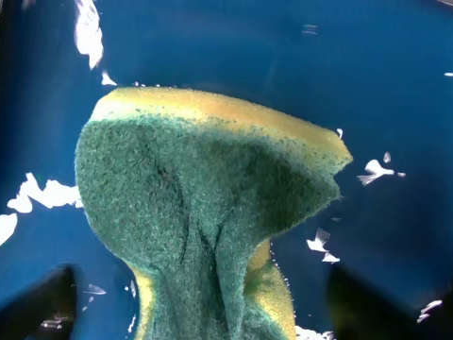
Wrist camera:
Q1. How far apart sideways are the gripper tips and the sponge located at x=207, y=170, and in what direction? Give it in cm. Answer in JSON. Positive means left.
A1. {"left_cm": -0.2}

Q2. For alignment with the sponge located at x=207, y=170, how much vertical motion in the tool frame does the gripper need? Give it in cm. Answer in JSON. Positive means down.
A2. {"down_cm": -3.9}

